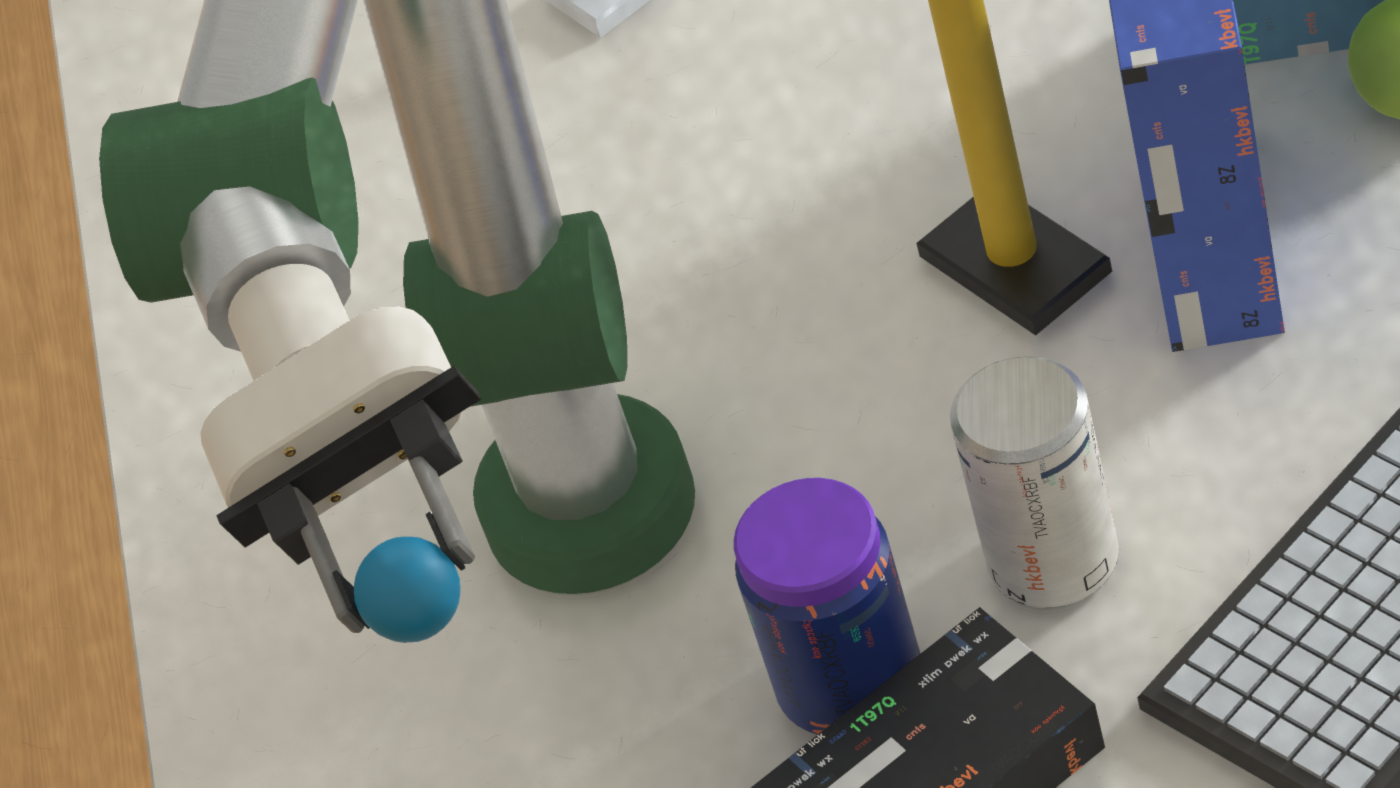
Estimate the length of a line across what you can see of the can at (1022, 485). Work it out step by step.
Physical size ≈ 6.5 cm
Edges: (970, 499), (1101, 466)
Size in the image = √((1101 − 970)² + (499 − 466)²) = 135 px
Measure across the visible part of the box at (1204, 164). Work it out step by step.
Physical size ≈ 5.7 cm
Edges: (1140, 176), (1257, 156)
Size in the image = √((1257 − 1140)² + (176 − 156)²) = 119 px
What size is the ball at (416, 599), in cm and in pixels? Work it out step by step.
Physical size ≈ 4.2 cm
Edges: (369, 552), (444, 627)
Size in the image = √((444 − 369)² + (627 − 552)²) = 106 px
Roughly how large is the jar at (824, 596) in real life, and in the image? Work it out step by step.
Physical size ≈ 11.3 cm
Edges: (786, 482), (859, 701)
Size in the image = √((859 − 786)² + (701 − 482)²) = 231 px
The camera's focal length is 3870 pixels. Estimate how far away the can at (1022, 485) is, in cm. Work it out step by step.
Depth = focal length × physical size ÷ size in the image = 3870 × 6.5 ÷ 135 = 186.3 cm
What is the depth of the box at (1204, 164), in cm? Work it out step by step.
Depth = focal length × physical size ÷ size in the image = 3870 × 5.7 ÷ 119 = 185.4 cm
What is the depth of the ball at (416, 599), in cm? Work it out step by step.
Depth = focal length × physical size ÷ size in the image = 3870 × 4.2 ÷ 106 = 153.3 cm
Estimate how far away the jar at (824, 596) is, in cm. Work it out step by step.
Depth = focal length × physical size ÷ size in the image = 3870 × 11.3 ÷ 231 = 189.3 cm
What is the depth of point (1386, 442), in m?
1.911
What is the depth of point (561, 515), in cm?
196.6
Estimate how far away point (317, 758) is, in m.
1.947
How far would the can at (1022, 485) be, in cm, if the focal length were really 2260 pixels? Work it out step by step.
Depth = focal length × physical size ÷ size in the image = 2260 × 6.5 ÷ 135 = 108.8 cm
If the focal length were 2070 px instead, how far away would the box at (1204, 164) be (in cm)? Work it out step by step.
Depth = focal length × physical size ÷ size in the image = 2070 × 5.7 ÷ 119 = 99.2 cm
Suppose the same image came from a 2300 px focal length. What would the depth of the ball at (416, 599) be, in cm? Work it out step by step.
Depth = focal length × physical size ÷ size in the image = 2300 × 4.2 ÷ 106 = 91.1 cm
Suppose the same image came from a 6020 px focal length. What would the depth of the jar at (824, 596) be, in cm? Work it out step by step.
Depth = focal length × physical size ÷ size in the image = 6020 × 11.3 ÷ 231 = 294.5 cm
